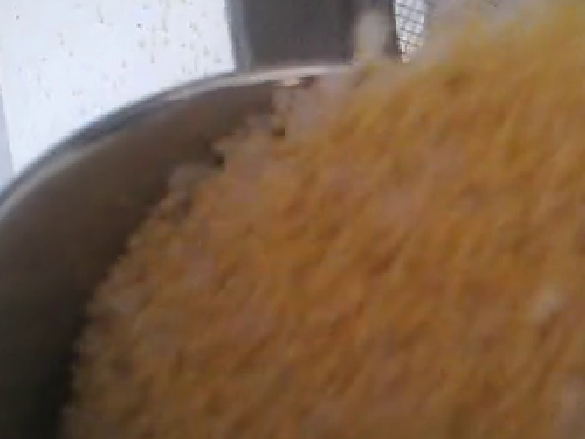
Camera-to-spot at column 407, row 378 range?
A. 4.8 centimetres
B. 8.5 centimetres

B

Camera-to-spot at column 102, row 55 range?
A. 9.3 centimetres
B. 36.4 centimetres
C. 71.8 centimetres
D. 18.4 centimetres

B

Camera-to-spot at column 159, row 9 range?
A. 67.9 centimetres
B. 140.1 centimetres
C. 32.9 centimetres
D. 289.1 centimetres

C

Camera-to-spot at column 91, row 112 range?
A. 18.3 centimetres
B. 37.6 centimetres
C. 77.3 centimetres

B

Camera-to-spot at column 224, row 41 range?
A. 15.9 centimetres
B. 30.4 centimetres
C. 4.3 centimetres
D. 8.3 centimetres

B

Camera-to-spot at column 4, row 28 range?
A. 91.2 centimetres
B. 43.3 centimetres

B

